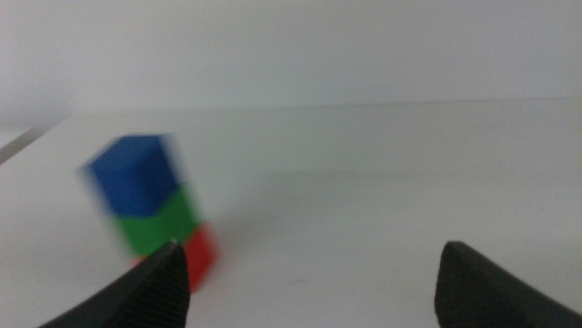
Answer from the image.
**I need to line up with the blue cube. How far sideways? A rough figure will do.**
Left 0.13 m.

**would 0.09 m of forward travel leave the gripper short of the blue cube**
Yes.

